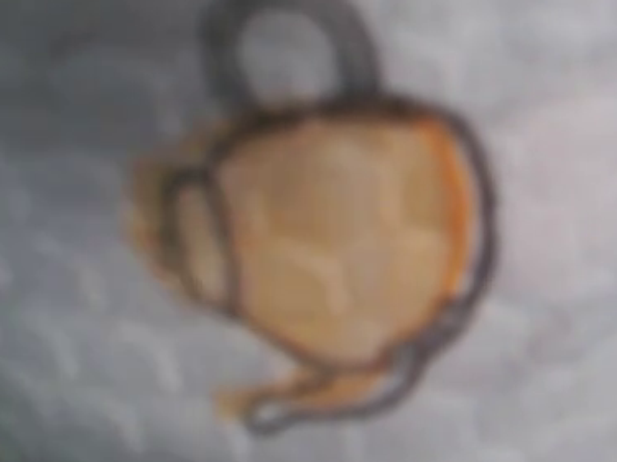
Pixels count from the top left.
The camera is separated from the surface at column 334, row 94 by 5.1 centimetres.
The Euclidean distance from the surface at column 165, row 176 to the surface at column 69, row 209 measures 0.7 centimetres.
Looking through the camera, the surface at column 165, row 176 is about 5.4 centimetres away.
